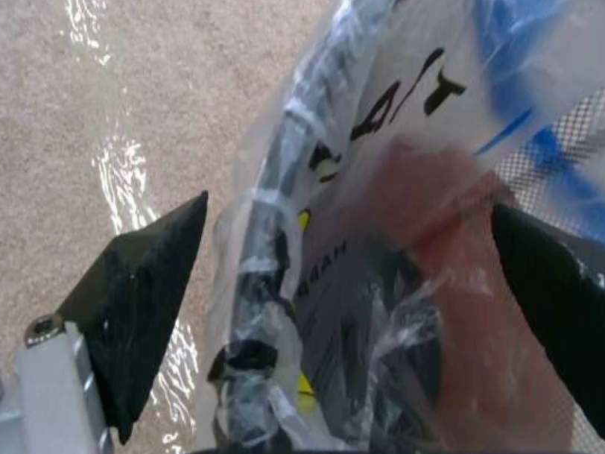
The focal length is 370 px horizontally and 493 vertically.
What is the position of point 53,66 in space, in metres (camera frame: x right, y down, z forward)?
(-0.224, -0.108, 0.335)

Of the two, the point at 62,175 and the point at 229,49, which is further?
the point at 229,49

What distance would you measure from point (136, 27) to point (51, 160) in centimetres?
12.2

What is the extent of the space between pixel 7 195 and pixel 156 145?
0.118 meters

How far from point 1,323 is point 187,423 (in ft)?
0.501

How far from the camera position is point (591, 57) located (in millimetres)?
160

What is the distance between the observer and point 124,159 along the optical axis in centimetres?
33.6

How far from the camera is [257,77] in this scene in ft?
1.239

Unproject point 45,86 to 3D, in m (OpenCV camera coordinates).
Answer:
(-0.227, -0.093, 0.331)

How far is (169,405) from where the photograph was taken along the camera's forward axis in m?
0.311

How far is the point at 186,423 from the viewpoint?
1.022 feet

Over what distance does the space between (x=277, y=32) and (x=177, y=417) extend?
29.7cm

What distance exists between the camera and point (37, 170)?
0.318 meters

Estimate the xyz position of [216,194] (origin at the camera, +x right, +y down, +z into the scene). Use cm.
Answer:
(-8.1, -2.3, 35.2)

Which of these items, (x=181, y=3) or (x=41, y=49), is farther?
(x=181, y=3)

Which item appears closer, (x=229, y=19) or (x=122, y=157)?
(x=122, y=157)

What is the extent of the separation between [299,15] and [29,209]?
0.292 metres

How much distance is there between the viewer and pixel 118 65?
0.348 meters

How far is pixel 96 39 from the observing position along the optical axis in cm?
34.8

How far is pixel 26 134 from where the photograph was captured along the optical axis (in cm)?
32.1

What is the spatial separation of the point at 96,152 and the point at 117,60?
7.1 cm
